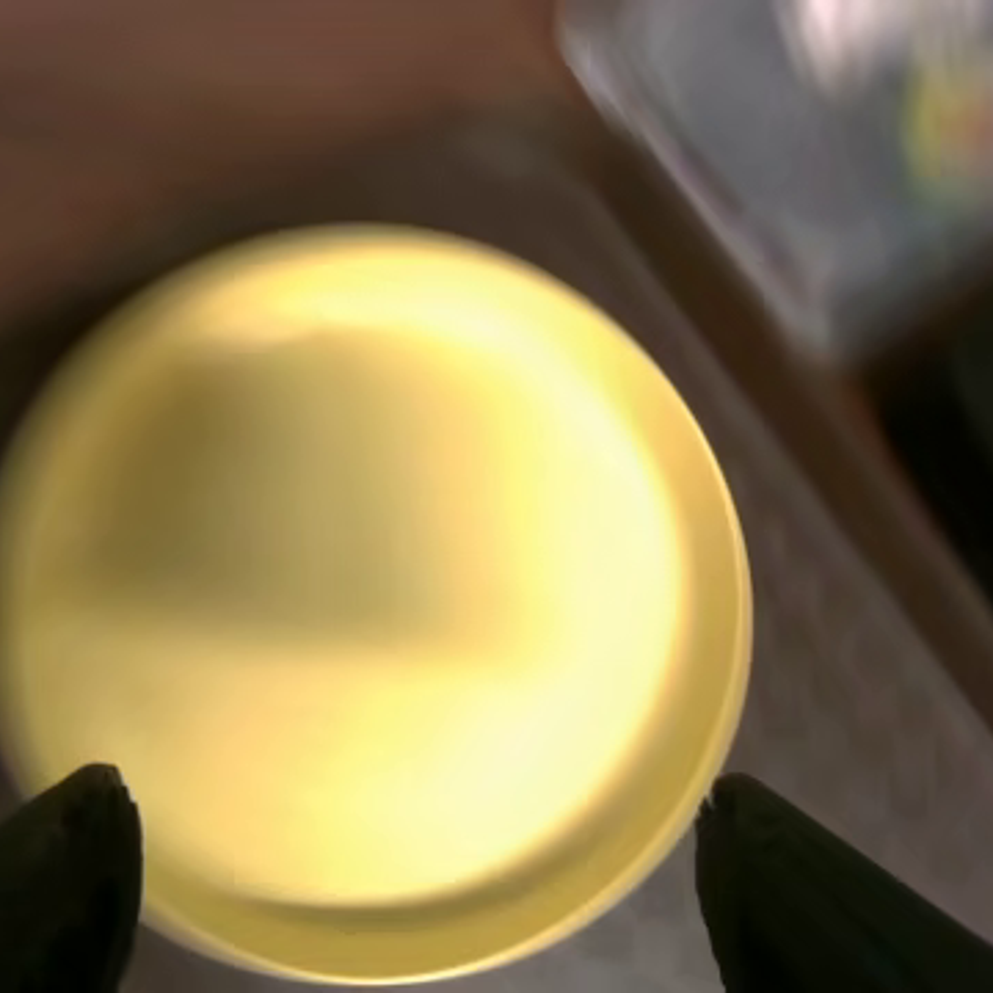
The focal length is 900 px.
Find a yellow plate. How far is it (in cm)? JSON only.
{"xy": [365, 566], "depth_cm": 24.1}
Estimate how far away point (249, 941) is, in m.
0.20
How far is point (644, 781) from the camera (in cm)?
22.0
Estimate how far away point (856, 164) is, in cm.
28.4
